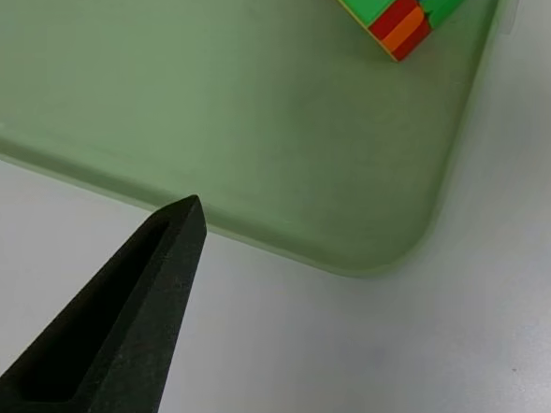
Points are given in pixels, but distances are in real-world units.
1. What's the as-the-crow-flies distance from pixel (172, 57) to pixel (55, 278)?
0.119 m
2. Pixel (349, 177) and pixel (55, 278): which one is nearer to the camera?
Pixel (349, 177)
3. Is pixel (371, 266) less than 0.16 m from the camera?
No
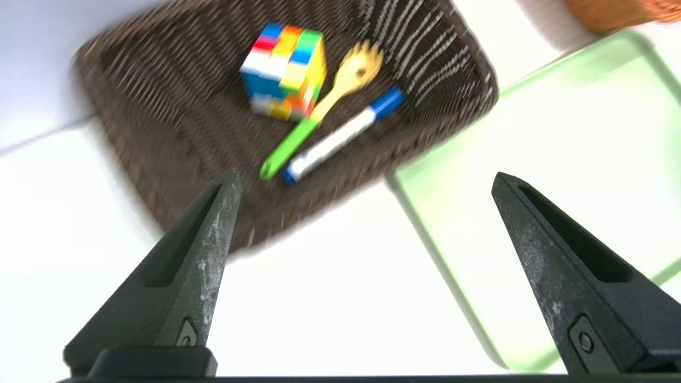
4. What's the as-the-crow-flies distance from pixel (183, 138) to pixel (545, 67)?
0.423 m
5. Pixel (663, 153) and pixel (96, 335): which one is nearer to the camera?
Pixel (96, 335)
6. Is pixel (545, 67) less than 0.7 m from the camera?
Yes
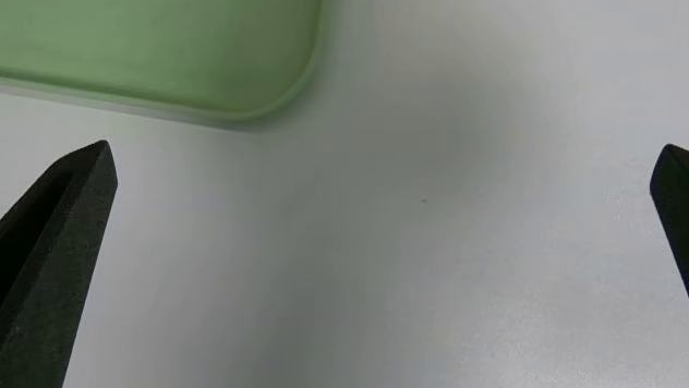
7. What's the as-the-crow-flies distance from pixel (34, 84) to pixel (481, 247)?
0.201 m
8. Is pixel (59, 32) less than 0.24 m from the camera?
No
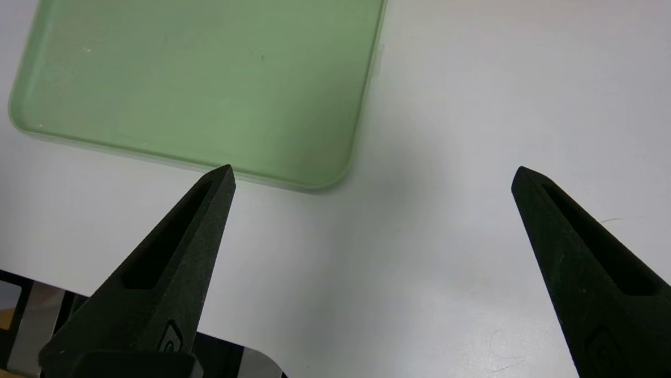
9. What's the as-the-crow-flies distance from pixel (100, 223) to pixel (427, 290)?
0.317 m
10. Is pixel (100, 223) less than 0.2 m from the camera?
No
